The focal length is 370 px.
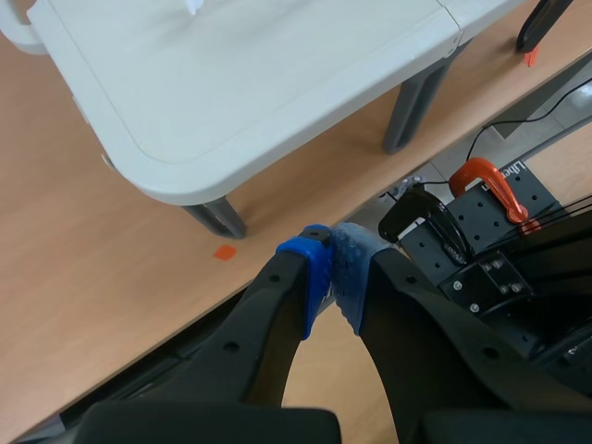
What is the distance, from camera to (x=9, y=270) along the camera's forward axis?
480 millimetres

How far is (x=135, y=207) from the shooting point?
1.618 ft

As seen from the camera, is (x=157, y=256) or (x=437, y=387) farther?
(x=157, y=256)

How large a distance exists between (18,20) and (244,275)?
0.33m

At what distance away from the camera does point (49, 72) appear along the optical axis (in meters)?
0.55

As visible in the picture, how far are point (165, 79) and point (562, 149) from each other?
0.49 m

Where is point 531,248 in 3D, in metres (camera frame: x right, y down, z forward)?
(0.219, 0.018, 0.340)

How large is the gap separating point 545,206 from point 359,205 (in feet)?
0.75

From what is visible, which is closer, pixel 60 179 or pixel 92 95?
pixel 92 95

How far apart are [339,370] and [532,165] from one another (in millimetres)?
360

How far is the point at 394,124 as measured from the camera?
1.368 feet

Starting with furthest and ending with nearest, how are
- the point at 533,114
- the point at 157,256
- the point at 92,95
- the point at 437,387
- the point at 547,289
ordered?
the point at 533,114 > the point at 157,256 > the point at 547,289 > the point at 92,95 > the point at 437,387

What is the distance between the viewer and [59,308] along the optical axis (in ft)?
1.53

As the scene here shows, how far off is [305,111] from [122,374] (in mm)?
431

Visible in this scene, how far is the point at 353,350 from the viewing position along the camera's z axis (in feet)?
1.43

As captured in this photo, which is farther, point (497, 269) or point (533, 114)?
point (533, 114)

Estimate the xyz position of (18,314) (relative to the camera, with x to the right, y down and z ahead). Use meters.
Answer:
(-0.365, 0.111, 0.467)

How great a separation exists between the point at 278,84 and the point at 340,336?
298mm

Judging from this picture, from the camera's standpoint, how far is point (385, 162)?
493 millimetres

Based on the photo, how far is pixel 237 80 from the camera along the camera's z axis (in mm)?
271

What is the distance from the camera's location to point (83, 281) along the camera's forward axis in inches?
18.65

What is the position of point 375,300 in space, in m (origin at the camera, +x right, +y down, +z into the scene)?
(0.021, 0.020, 0.101)

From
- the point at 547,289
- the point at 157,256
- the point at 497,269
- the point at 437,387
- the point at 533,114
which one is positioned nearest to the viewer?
the point at 437,387
